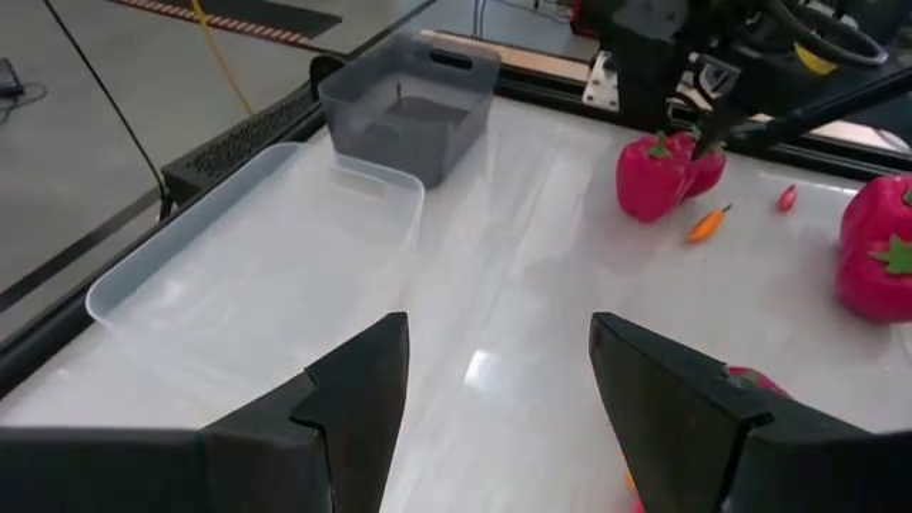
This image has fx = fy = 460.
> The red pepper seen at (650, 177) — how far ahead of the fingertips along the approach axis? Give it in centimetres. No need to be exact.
About 33 centimetres
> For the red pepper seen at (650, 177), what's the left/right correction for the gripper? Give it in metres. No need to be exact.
Right 0.17 metres
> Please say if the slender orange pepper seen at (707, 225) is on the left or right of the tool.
Right
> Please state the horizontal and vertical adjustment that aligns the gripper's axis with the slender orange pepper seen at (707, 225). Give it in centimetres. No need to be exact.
Right 23 centimetres; down 6 centimetres
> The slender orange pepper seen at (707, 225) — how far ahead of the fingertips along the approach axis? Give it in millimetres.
About 333 millimetres
